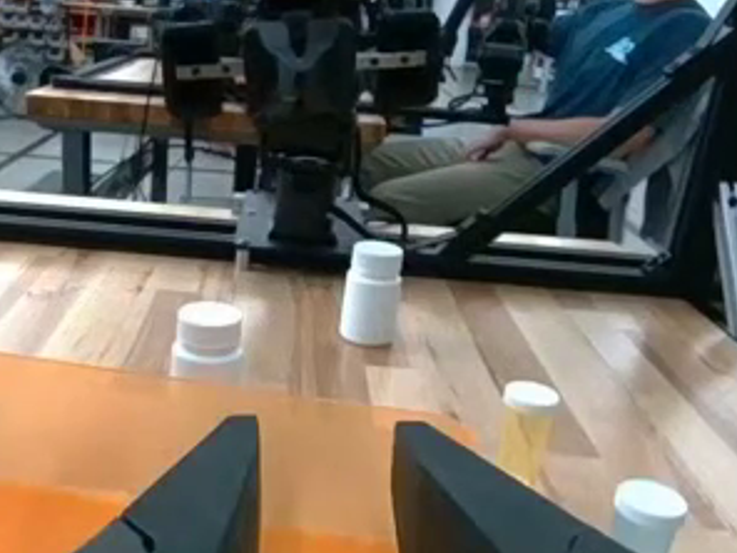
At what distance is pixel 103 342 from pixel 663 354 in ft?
1.411

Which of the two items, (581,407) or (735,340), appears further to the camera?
(735,340)

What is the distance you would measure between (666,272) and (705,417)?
248mm

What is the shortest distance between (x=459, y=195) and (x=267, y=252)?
108.3 centimetres

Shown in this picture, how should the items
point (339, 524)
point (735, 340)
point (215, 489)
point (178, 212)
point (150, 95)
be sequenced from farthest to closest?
1. point (150, 95)
2. point (178, 212)
3. point (735, 340)
4. point (339, 524)
5. point (215, 489)

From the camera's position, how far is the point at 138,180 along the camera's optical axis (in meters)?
2.159

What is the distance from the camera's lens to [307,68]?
0.528m

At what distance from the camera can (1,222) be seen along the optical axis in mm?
735

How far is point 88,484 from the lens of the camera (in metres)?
0.386

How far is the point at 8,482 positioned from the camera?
381mm

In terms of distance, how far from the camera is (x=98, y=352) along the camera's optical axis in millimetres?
539

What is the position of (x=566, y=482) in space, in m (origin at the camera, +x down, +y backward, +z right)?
(0.115, -0.462, 0.109)

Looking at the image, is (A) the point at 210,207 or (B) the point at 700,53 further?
(A) the point at 210,207

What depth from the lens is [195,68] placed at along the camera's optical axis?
0.560 meters

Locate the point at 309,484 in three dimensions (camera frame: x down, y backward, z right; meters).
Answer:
(0.101, -0.386, -0.029)

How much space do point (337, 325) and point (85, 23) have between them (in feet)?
12.243

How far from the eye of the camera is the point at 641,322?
723 mm
